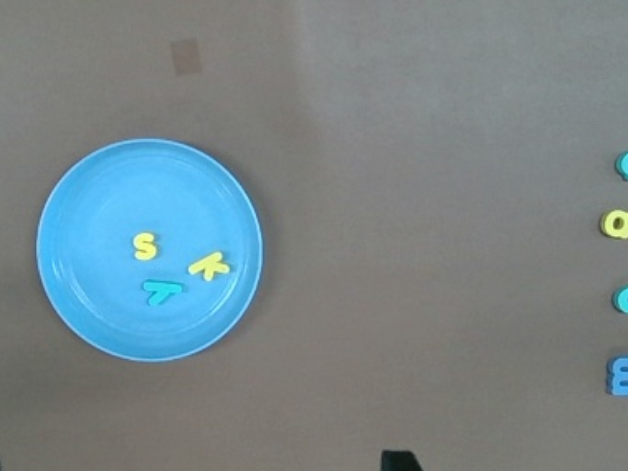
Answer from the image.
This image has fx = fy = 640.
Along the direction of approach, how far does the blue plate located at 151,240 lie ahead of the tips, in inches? ~16 inches
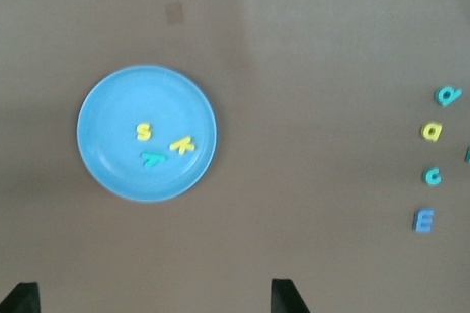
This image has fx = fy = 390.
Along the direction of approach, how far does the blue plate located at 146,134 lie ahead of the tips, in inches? ~16 inches
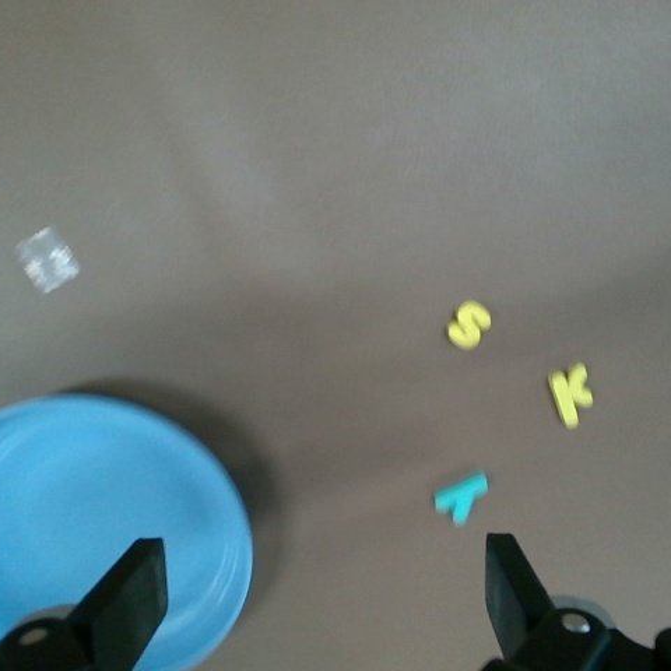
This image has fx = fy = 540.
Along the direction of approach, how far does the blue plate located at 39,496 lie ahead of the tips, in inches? ~7 inches
